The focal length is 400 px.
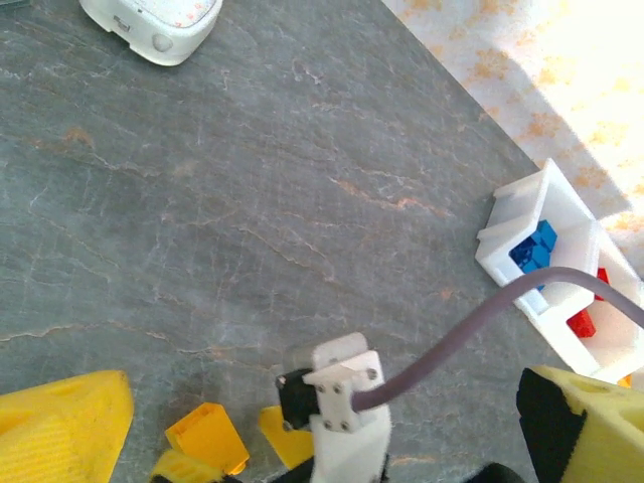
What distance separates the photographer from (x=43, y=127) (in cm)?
26.5

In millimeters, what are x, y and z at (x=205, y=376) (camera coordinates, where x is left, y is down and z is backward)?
(79, 95, -279)

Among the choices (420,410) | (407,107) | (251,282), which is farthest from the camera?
(407,107)

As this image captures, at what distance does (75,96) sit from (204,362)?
213mm

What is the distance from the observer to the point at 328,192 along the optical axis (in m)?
0.391

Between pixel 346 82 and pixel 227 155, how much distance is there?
0.636ft

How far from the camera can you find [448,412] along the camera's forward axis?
0.398 metres

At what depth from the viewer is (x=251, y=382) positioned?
296mm

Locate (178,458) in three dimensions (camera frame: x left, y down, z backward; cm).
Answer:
(7.7, 12.0, -21.8)

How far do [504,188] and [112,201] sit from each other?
1.596 feet

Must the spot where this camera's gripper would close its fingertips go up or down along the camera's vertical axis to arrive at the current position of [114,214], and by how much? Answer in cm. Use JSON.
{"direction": "up", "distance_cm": 5.4}

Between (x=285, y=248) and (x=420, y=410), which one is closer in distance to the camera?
(x=285, y=248)

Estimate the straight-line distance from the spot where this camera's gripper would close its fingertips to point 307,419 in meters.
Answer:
0.094

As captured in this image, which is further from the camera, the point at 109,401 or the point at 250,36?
the point at 250,36

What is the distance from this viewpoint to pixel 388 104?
48.7 cm

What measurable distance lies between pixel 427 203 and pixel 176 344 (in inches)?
12.79

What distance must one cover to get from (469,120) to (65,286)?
1.822 feet

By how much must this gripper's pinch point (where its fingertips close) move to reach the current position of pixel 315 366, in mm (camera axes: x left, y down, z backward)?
(2, 19, -79)

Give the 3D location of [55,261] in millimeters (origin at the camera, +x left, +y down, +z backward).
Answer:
(166, 12, -248)

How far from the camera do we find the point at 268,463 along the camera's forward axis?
0.938 ft

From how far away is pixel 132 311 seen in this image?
10.43 inches

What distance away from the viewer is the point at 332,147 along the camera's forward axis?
412 millimetres

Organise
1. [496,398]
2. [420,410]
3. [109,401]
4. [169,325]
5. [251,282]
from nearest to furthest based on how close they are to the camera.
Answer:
1. [109,401]
2. [169,325]
3. [251,282]
4. [420,410]
5. [496,398]

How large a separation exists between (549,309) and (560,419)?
0.463m

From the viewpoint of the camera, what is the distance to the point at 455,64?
602mm

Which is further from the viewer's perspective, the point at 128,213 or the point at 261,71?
the point at 261,71

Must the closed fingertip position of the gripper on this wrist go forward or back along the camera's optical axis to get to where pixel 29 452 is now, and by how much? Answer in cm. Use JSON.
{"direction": "back", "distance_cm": 2.8}
